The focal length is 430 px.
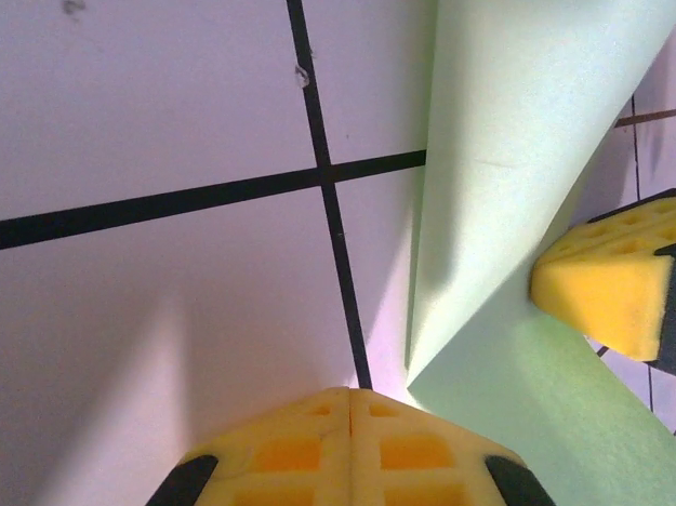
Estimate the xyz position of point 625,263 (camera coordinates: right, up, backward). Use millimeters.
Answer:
(85, -3, -125)

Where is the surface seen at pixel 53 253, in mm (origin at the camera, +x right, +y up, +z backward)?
(-42, 0, -63)

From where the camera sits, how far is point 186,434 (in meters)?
0.076

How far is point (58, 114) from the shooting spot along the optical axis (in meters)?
0.063

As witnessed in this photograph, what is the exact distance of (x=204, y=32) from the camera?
7.7cm

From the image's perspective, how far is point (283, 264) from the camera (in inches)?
3.48

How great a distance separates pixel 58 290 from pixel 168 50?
43mm

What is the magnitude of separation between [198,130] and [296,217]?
2.6 centimetres

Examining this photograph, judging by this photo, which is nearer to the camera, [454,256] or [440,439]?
[440,439]

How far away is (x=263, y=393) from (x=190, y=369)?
16 mm

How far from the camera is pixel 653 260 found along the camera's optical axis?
0.393 ft

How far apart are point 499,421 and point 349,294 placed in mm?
73

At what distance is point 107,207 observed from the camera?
6.8cm

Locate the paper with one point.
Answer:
[514, 156]

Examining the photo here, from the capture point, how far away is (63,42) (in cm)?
6.4

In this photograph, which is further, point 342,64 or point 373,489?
point 342,64

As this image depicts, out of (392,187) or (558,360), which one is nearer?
(392,187)

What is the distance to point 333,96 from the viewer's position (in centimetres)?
9.5
